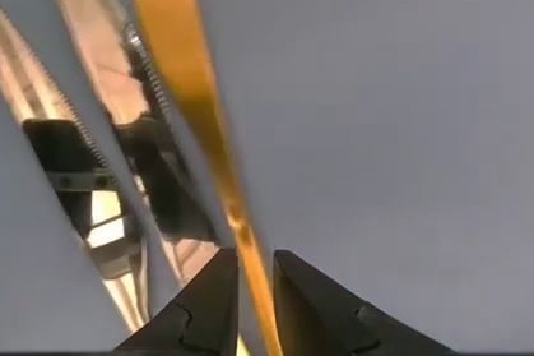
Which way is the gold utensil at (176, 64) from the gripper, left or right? left
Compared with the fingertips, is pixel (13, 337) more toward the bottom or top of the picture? bottom
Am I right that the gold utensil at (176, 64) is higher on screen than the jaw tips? yes
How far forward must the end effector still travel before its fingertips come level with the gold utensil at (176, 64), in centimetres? 1.6
